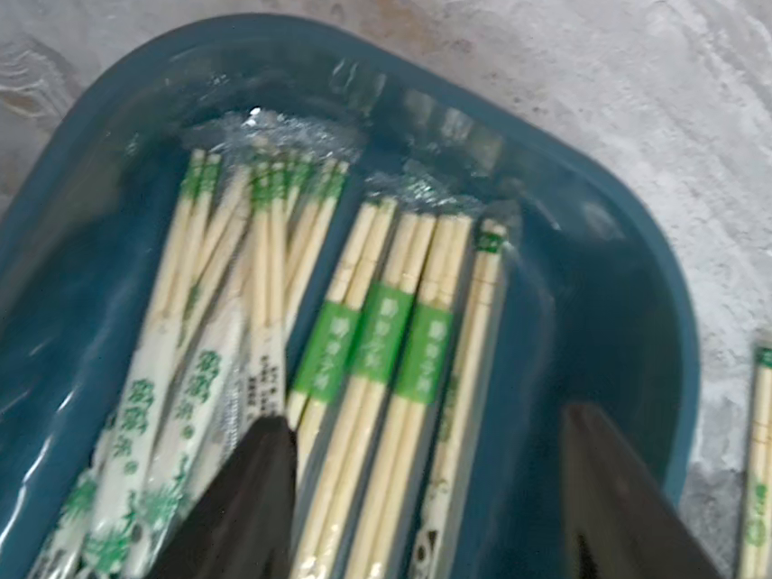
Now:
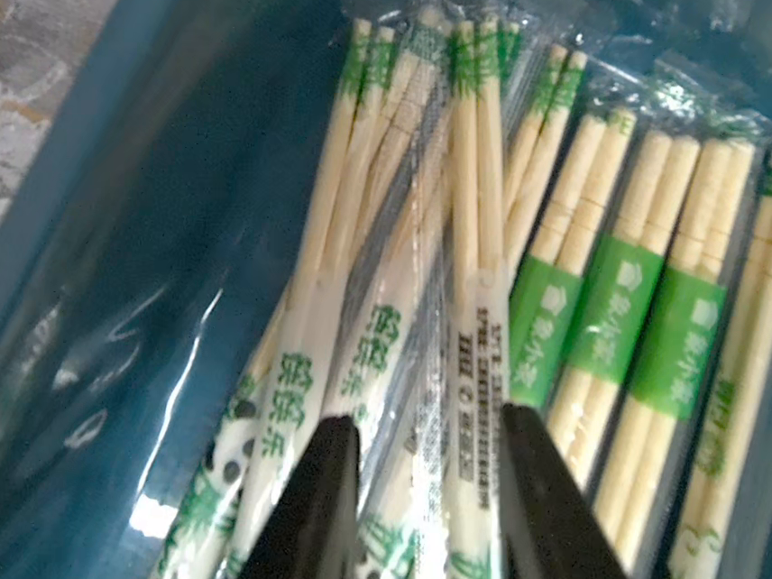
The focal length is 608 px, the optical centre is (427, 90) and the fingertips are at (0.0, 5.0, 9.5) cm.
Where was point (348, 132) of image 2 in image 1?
[186, 224]
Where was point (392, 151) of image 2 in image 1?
[221, 234]
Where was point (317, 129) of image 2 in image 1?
[166, 222]
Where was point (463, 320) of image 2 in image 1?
[251, 365]
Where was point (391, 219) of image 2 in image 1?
[219, 284]
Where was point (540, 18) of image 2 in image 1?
[327, 140]
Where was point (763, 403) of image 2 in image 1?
[474, 389]
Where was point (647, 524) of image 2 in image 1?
[408, 481]
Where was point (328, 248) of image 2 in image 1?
[170, 304]
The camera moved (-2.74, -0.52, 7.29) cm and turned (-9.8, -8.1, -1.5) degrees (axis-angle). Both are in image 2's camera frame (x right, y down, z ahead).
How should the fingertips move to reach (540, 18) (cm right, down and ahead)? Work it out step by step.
In image 1: (327, 140)
Lens distortion: small
With the camera's turn undone = (327, 140) rotated by (9.8, 8.1, 1.5) degrees = (414, 34)
Disparity in x = 414 - 540 = -126 px
Pixels from centre = 414 - 427 = -13 px
Depth = (focal length * move right - pixels from centre * move ahead) / disparity = (608 * (-2.74) - (-13) * 7.29) / (-126) = (-1665.92 - (-94.77)) / (-126) = -1571.15 / (-126) = 12.5 cm
Right of the camera = (x - centre x) * depth / focal length = (540 - 427) * 12.5 / 608 = 2.3 cm
Down from the camera = (y - centre y) * depth / focal length = (18 - 90) * 12.5 / 608 = -1.5 cm
From the fingertips = (right, down, depth) - fingertips = (2.3, -1.5, 12.5) - (0.0, 5.0, 9.5) = (2.3, -6.5, 3.0) cm
Between the fingers? no
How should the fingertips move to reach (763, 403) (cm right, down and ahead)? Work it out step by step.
In image 1: (474, 389)
Lens distortion: small
With the camera's turn undone = (474, 389) rotated by (9.8, 8.1, 1.5) degrees = (550, 275)
Disparity in x = 550 - 763 = -213 px
Pixels from centre = 550 - 427 = 123 px
Depth = (focal length * move right - pixels from centre * move ahead) / disparity = (608 * (-2.74) - 123 * 7.29) / (-213) = (-1665.92 - 896.67) / (-213) = -2562.59 / (-213) = 12.0 cm
Right of the camera: about 6.6 cm
Down from the camera: about 5.8 cm
From the fingertips = (right, down, depth) - fingertips = (6.6, 5.8, 12.0) - (0.0, 5.0, 9.5) = (6.6, 0.8, 2.5) cm
Between the fingers? no
